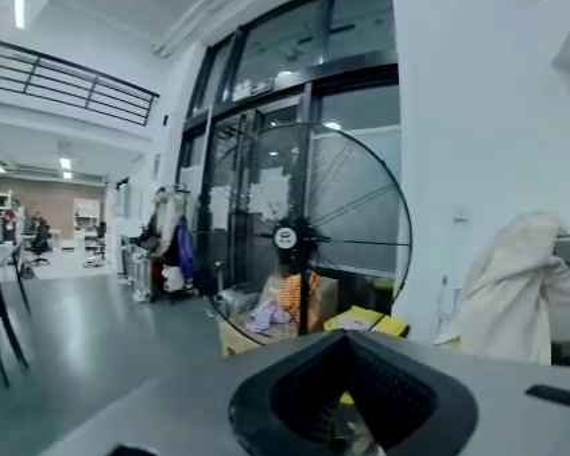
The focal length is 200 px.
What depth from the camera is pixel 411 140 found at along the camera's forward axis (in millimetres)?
1041

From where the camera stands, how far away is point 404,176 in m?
1.072

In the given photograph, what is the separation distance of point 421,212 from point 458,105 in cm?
75.1

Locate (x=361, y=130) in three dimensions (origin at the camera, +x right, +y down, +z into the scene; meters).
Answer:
(0.645, -0.884, 1.621)

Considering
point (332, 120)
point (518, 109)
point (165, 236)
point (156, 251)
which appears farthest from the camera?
point (156, 251)

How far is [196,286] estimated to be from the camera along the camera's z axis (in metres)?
3.012

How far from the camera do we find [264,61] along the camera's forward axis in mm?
2621

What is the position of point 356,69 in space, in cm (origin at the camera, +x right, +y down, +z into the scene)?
(57.5, -148.8, 153.6)

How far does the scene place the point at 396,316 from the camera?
1096mm

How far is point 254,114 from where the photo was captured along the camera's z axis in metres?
2.383

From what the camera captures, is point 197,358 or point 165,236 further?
point 165,236

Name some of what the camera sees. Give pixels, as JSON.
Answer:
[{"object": "cream cloth", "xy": [512, 290]}]

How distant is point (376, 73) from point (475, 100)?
100.8 centimetres

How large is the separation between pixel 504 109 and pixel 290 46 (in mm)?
2740

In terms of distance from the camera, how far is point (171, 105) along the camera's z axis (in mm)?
3500

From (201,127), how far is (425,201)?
11.521 feet

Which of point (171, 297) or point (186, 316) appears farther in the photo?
point (171, 297)

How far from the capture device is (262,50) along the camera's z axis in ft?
8.865
